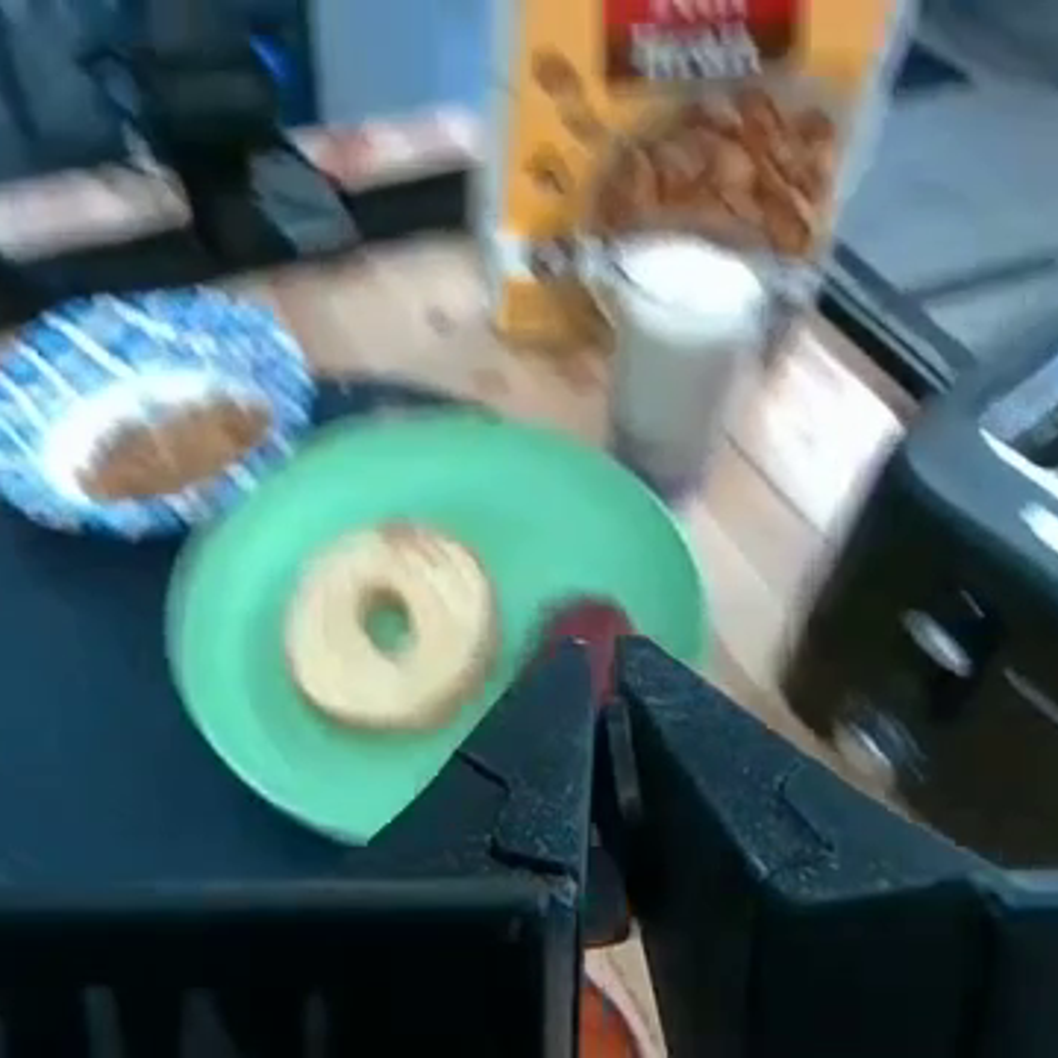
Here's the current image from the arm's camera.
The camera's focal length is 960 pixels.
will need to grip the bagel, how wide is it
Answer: 10.0 centimetres
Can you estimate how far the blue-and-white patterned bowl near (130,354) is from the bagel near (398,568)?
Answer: 24.3 centimetres
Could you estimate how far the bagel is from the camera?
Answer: 47.7 centimetres
